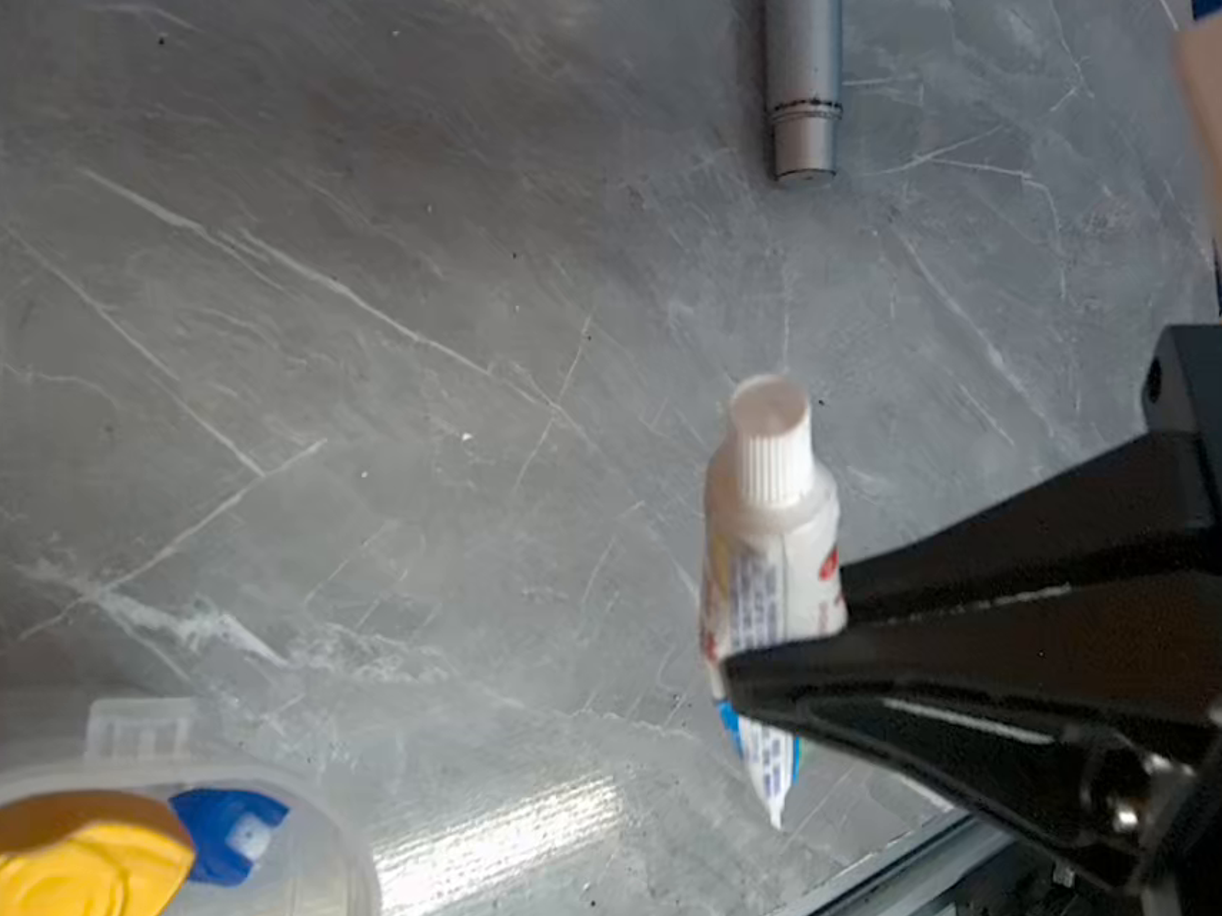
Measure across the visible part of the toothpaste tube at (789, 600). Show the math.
Real size ≈ 2.4 cm
Endpoints: (701, 600), (842, 600)
Apparent size = 842 − 701 = 141 px
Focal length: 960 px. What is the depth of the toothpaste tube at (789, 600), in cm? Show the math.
Depth = focal length × real size ÷ apparent size = 960 × 2.4 ÷ 141 = 16.3 cm
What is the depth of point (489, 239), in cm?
32.7
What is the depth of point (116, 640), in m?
0.26
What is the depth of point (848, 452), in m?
0.43
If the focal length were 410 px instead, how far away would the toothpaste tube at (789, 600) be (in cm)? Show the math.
Depth = focal length × real size ÷ apparent size = 410 × 2.4 ÷ 141 = 7.0 cm
